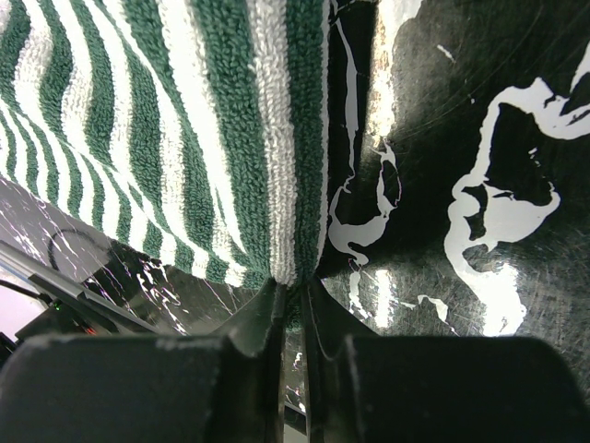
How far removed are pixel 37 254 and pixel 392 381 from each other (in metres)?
0.50

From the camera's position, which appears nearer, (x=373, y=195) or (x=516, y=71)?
(x=516, y=71)

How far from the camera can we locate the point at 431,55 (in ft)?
0.25

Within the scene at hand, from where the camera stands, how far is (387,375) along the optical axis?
0.124 feet

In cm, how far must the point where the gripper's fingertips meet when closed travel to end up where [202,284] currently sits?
8.8

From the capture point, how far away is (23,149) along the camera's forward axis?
197 mm

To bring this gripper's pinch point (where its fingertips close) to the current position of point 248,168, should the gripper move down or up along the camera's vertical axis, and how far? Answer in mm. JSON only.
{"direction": "up", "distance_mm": 35}

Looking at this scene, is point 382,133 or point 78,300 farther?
point 78,300

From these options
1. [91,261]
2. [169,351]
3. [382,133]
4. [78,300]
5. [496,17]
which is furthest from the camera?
[78,300]

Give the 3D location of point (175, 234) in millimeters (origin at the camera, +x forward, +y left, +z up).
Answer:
(156, 53, -4)

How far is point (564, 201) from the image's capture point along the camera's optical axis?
0.265 feet

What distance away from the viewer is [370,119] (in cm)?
9.4

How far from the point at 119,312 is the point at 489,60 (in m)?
0.40

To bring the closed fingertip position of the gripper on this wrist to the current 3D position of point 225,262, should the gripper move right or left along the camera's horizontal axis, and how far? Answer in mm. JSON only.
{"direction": "left", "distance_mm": 29}

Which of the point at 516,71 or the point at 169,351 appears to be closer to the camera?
the point at 169,351

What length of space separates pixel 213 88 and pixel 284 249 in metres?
0.05

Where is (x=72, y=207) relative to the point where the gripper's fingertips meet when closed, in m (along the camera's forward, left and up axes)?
(0.049, 0.124, 0.029)

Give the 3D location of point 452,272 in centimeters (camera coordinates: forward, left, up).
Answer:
(11.0, -4.7, -1.4)

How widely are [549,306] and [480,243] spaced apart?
26 mm

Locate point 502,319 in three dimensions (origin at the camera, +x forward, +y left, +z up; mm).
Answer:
(111, -63, -29)

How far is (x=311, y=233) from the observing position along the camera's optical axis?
111 millimetres

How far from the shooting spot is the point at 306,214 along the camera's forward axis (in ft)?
0.35

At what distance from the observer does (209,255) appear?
0.15 metres

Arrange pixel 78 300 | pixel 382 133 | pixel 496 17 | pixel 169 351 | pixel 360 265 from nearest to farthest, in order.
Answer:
pixel 169 351 → pixel 496 17 → pixel 382 133 → pixel 360 265 → pixel 78 300

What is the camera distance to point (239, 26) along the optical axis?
3.16 inches

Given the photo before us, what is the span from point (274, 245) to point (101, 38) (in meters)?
0.09

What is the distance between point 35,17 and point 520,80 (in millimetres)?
157
